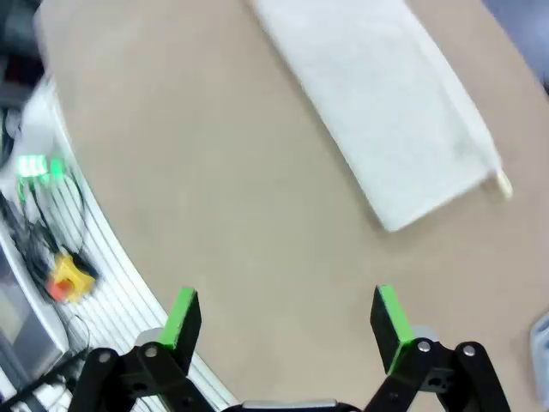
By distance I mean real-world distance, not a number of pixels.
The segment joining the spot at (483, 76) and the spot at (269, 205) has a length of 308 millimeters.
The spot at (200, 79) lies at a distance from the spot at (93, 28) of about 240 millimeters.
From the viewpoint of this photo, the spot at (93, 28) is 377 millimeters away.
